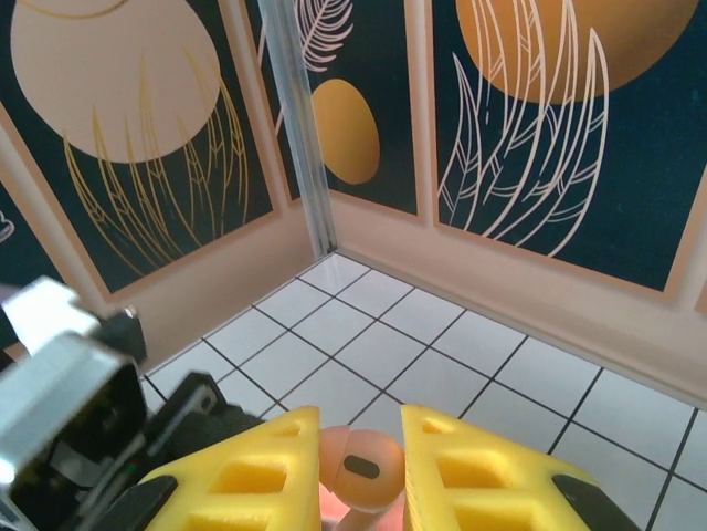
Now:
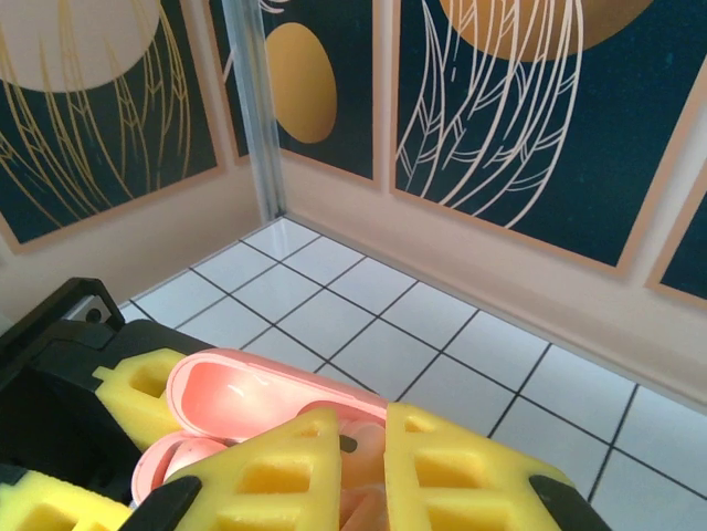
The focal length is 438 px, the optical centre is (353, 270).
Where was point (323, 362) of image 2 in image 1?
[379, 392]
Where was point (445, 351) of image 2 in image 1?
[496, 378]
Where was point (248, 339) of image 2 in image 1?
[308, 371]
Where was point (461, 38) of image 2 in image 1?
[492, 85]
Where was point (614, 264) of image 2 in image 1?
[661, 289]
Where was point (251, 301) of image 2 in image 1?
[309, 335]
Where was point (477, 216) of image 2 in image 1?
[520, 246]
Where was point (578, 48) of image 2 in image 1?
[604, 89]
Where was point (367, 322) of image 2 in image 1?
[419, 352]
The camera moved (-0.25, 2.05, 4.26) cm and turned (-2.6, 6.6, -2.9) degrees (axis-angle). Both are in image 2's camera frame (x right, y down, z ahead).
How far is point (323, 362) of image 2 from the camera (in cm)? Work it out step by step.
Match in image 1: (379, 392)
Lens distortion: small
Corrected for the turn = (379, 392) rotated by (2.6, -6.6, 2.9) degrees = (323, 371)
Disparity in y = 371 - 362 = 9 px, too small to triangulate
Estimated depth ≈ 53.5 cm
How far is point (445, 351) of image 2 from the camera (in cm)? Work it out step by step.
Match in image 1: (496, 378)
Lens distortion: small
Corrected for the turn = (496, 378) rotated by (2.6, -6.6, 2.9) degrees = (436, 360)
Disparity in x = 436 - 445 = -9 px, too small to triangulate
Estimated depth ≈ 54.3 cm
